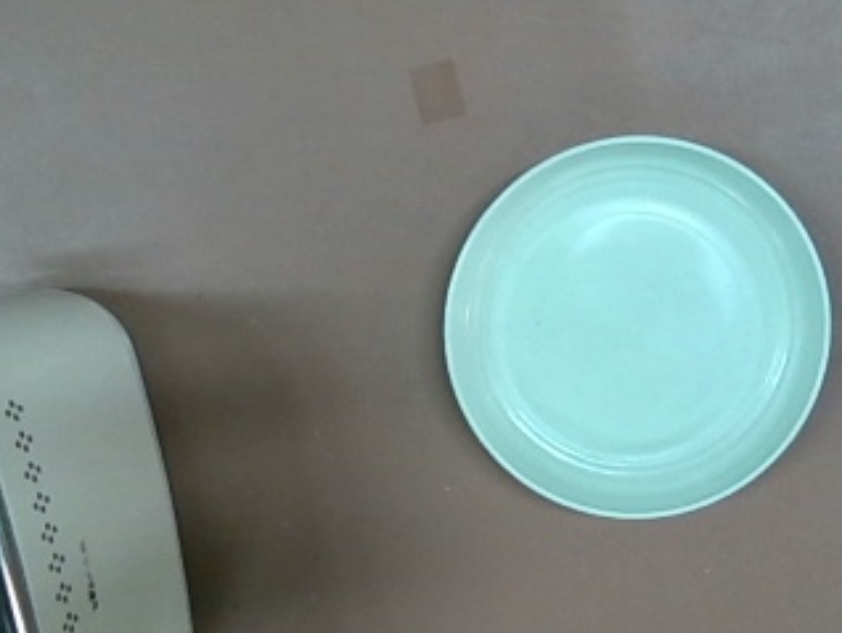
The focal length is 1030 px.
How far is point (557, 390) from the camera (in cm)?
55.1
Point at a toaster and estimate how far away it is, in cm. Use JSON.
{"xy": [51, 496], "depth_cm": 42.7}
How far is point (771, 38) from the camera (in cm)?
53.1
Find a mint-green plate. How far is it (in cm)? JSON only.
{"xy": [636, 324], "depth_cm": 54.6}
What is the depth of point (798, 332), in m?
0.536
